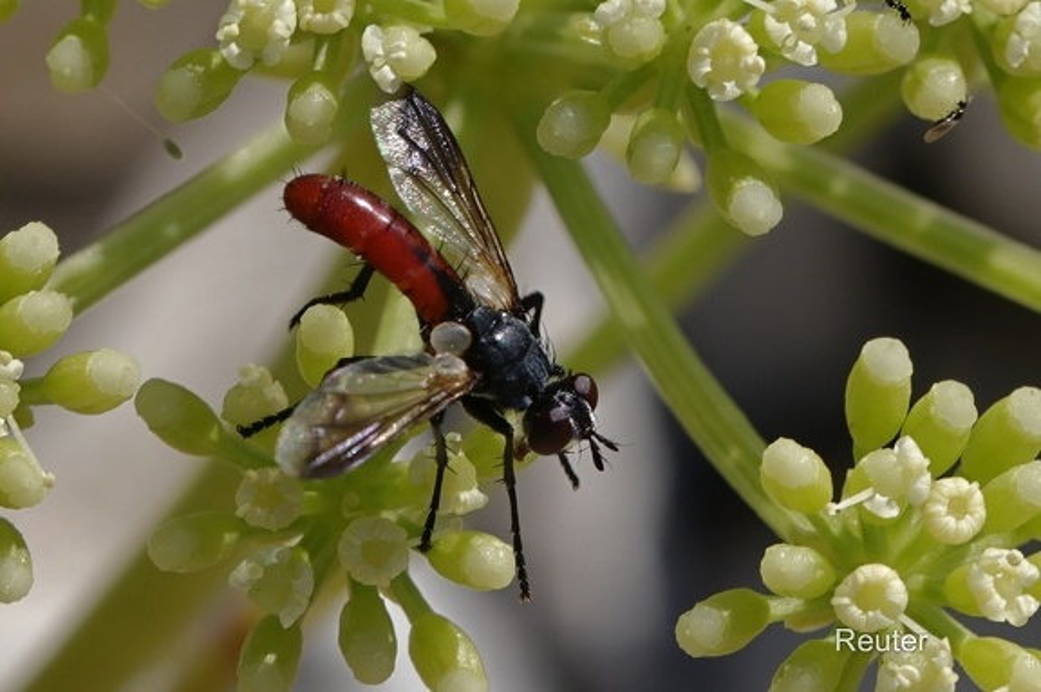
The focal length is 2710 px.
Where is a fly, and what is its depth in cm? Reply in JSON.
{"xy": [450, 322], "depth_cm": 7.1}
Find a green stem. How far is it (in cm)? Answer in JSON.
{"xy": [658, 335], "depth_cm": 6.8}
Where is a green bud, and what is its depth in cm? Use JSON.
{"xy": [877, 394], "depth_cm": 6.5}
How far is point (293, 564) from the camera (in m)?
0.065
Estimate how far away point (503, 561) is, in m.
0.066
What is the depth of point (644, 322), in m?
0.069
